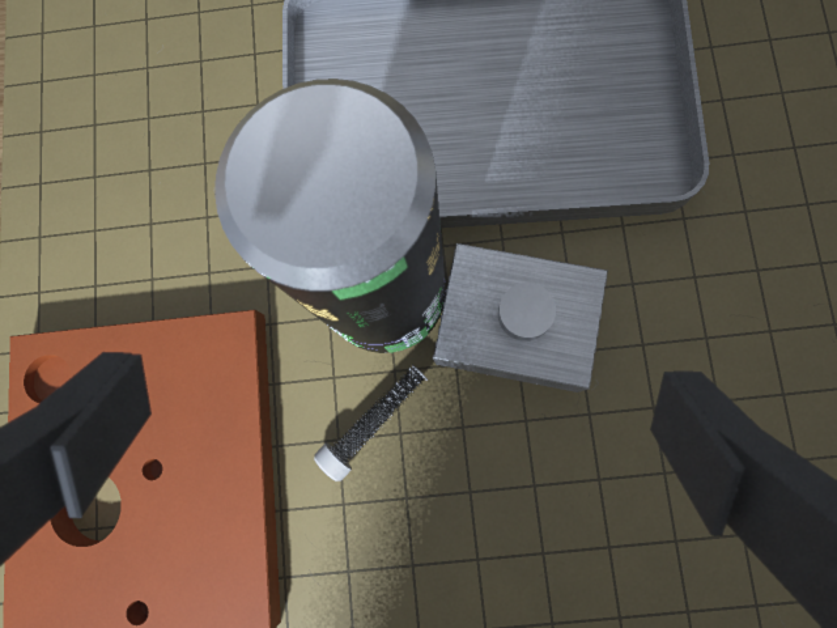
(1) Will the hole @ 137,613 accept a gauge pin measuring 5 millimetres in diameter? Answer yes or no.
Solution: yes
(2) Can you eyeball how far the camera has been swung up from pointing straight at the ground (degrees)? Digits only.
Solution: 11
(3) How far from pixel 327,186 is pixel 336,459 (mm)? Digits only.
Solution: 138
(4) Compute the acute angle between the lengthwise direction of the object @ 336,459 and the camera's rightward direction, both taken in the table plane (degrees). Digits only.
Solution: 46
